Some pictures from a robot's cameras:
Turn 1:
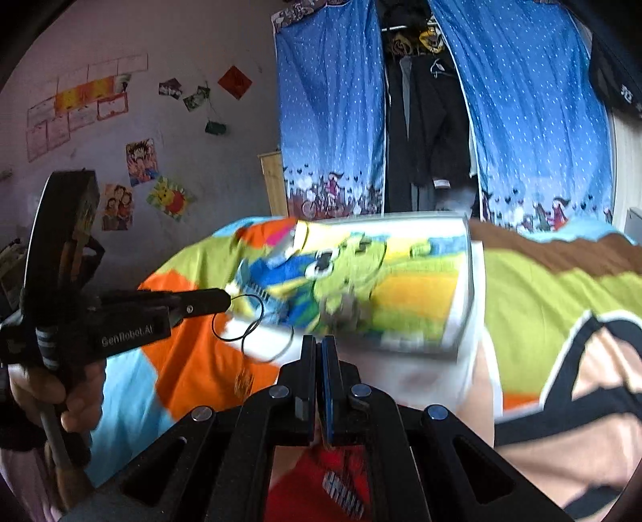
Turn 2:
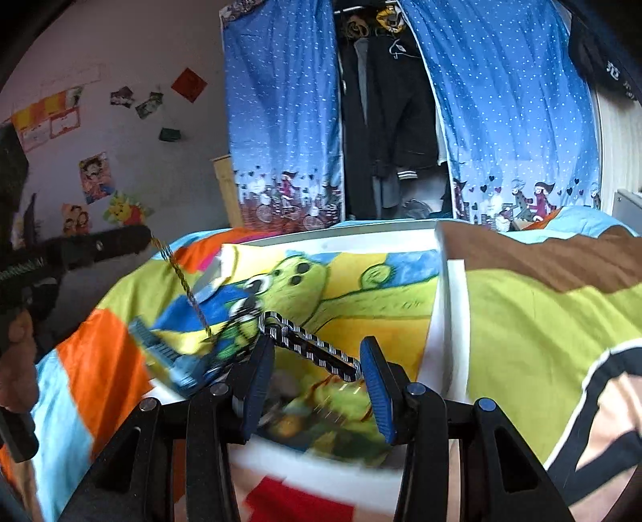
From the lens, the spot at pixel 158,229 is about 175.4 cm away.
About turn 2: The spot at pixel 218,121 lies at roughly 196.5 cm from the camera.
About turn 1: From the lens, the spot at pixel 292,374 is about 8.8 cm away.
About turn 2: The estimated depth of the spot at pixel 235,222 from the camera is 161.1 cm.
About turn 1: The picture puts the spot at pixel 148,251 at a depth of 169.5 cm.
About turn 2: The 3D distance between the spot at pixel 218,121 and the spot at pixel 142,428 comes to 268.1 cm.
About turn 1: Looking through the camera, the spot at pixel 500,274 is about 26.5 cm away.
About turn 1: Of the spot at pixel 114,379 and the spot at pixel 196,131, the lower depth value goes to the spot at pixel 114,379.
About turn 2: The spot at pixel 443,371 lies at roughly 14.4 cm from the camera.
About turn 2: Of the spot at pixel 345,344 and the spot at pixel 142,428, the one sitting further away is the spot at pixel 345,344.
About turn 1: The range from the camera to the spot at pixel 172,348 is 33.2 cm.
